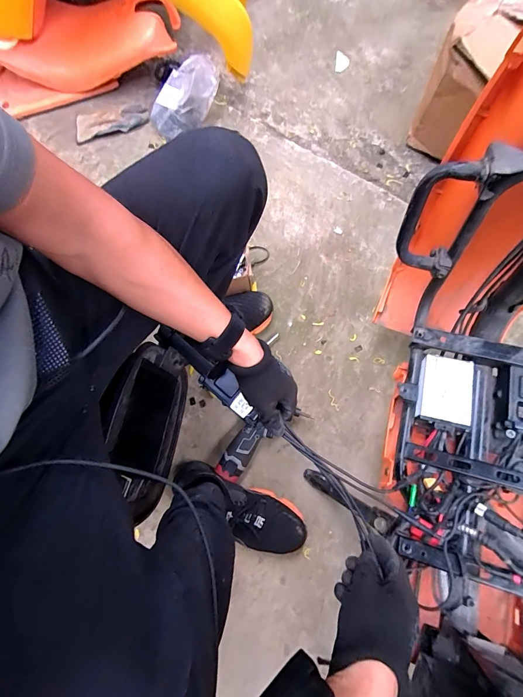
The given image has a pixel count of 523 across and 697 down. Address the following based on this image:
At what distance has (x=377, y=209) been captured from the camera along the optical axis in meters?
0.848

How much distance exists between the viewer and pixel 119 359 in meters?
0.449

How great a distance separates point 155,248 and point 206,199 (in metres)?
0.074

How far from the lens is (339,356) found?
2.453 ft

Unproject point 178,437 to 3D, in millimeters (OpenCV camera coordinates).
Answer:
(-181, 194, 714)

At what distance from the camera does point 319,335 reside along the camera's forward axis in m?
0.762

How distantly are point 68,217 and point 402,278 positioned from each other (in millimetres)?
572

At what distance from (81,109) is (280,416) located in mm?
1054

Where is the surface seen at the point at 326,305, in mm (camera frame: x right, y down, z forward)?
(155, -102, 782)

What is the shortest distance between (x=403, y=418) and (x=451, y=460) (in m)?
0.080

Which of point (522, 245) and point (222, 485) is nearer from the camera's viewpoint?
point (522, 245)

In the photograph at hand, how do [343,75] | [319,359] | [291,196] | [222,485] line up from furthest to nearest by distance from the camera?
[343,75] > [291,196] > [319,359] > [222,485]

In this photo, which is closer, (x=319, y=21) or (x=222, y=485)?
(x=222, y=485)

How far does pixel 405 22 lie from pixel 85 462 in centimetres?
152.3

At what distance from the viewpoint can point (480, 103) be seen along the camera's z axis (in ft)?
1.278

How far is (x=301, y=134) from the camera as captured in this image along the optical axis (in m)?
0.916

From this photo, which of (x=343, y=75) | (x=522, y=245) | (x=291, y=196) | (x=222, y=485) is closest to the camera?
(x=522, y=245)

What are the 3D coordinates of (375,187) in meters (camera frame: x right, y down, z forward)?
(0.301, -0.424, 0.868)

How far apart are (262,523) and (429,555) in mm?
277

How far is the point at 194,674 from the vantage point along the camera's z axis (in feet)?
0.821

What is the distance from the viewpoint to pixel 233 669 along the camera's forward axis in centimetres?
60.6

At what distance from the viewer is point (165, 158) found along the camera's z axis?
33.0cm

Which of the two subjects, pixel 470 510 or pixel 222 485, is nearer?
pixel 470 510
